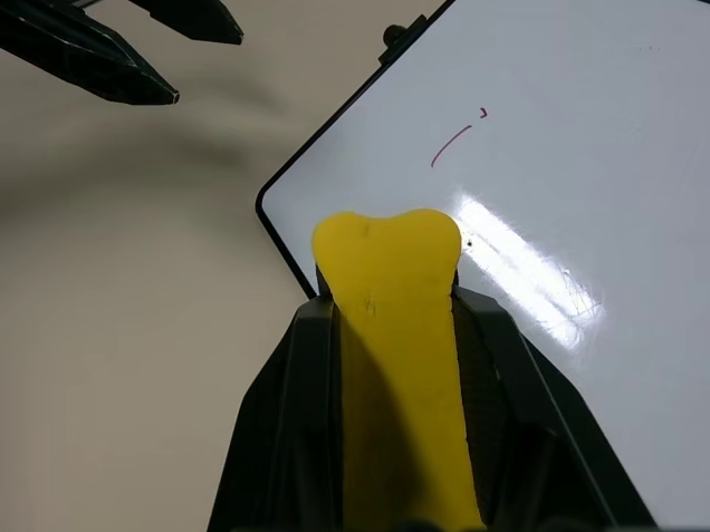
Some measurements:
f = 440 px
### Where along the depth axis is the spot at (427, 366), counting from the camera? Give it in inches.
3.4in

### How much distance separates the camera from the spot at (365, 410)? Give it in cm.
8.3cm

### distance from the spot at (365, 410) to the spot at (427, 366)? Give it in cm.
1.5cm

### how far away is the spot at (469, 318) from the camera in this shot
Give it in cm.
8.2cm

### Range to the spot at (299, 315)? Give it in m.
0.088m

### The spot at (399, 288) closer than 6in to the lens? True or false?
true

